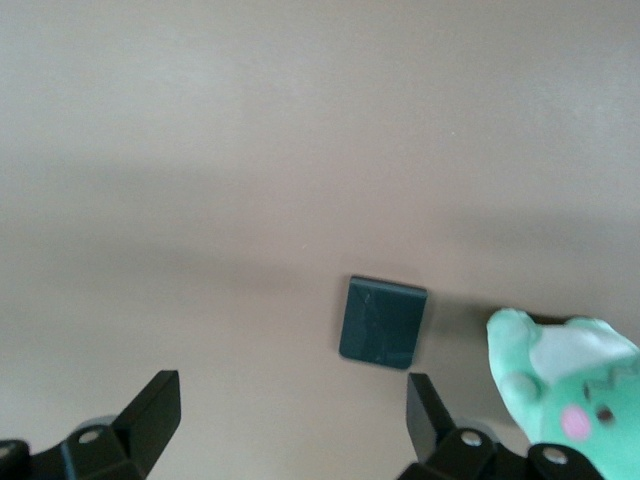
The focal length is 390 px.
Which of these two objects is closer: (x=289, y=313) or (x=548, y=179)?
(x=548, y=179)

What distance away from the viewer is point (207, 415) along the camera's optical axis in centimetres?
44.6

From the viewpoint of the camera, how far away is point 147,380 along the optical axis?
44.7cm

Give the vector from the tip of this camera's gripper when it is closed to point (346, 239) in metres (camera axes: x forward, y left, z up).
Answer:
(0.200, -0.033, 0.062)

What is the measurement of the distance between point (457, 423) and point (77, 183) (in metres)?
0.462

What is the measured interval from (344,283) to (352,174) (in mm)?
105

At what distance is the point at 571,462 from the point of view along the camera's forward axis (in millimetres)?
94

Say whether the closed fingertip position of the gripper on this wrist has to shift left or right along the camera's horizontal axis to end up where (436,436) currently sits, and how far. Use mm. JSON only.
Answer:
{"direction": "right", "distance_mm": 44}

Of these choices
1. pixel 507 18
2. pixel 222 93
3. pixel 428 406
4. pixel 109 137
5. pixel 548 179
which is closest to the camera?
pixel 428 406

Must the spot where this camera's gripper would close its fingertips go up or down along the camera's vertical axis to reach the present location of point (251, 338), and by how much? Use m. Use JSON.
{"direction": "down", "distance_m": 0.043}

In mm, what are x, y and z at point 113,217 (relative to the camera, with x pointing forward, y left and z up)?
(398, 216, 25)

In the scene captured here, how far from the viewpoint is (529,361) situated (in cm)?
28.3

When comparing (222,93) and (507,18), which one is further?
(222,93)

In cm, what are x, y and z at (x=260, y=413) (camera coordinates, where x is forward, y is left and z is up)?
(43.3, 7.0, -19.3)

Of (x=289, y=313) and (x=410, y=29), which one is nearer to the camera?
(x=410, y=29)

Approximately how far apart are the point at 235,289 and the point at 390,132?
215mm

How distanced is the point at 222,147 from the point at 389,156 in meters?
0.154

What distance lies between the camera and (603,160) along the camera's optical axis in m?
0.310

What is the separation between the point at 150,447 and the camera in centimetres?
12.4

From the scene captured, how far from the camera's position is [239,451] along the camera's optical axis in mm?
453

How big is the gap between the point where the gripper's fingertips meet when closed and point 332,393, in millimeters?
268

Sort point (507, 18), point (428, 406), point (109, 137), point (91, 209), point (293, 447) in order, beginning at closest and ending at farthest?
point (428, 406), point (507, 18), point (109, 137), point (91, 209), point (293, 447)

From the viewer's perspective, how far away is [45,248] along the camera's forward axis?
42.2 cm

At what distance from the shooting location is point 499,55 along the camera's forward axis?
30.3 centimetres

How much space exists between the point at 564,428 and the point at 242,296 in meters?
0.288

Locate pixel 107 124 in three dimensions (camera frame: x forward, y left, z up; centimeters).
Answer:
(37.2, 20.9, 11.4)

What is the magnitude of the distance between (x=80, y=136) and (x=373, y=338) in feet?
1.152
